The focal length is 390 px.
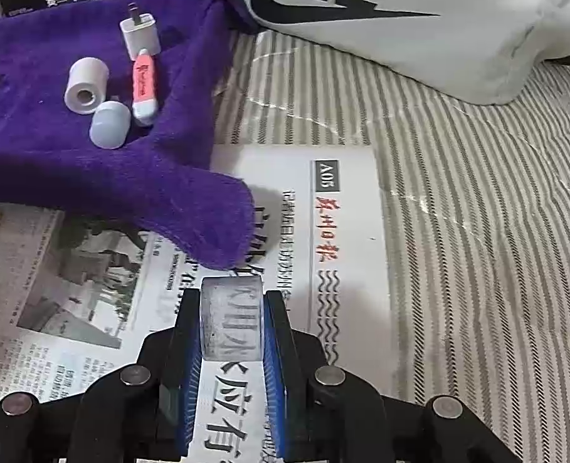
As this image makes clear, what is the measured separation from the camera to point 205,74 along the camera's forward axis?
0.723 ft

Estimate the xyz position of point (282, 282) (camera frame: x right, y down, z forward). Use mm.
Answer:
(-1, 23, 170)

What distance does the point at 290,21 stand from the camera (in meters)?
0.27

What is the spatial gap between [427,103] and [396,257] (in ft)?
0.43

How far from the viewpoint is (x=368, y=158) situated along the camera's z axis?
0.20m

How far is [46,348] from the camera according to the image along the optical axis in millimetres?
149

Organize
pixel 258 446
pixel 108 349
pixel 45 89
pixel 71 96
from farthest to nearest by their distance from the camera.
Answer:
pixel 45 89, pixel 71 96, pixel 108 349, pixel 258 446

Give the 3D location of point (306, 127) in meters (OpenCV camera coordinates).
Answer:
(0.014, -0.063, 0.230)

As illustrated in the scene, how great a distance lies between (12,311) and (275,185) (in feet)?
0.50

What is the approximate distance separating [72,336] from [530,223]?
0.827 ft

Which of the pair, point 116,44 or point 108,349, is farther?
point 116,44

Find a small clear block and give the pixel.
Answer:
(231,319)

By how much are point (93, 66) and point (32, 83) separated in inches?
3.57

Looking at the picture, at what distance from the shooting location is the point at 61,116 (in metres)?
0.23

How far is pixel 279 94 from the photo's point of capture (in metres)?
0.25

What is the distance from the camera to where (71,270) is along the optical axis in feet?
0.57

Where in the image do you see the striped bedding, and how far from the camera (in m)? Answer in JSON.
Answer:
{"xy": [538, 247], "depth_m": 0.187}

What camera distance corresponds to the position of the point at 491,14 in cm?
18.4

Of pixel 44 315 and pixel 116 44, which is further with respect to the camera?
pixel 116 44
